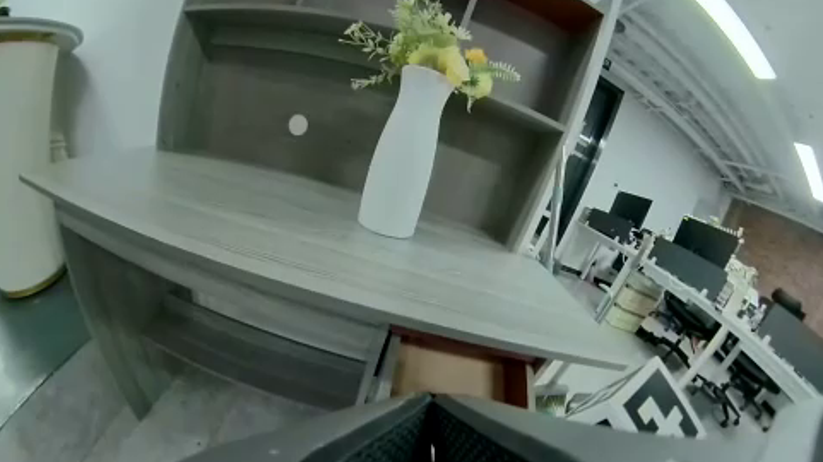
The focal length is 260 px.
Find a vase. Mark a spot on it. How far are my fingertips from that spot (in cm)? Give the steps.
Where the fingertips would meet: pixel (439, 385), depth ≈ 11.0 cm
Vase: pixel (397, 178), depth ≈ 35.5 cm
Ahead = object depth − fingertip depth = 35.5 − 11.0 = 24.5 cm
Right of the fingertips ≈ -4.2 cm
Down from the fingertips ≈ -18.0 cm
Distance = √(ahead² + right² + down²) = √(24.5² + (-4.2)² + (-18.0)²) = 30.7 cm
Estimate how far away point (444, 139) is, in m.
0.554
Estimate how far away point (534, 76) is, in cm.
48.5
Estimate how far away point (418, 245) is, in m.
0.387
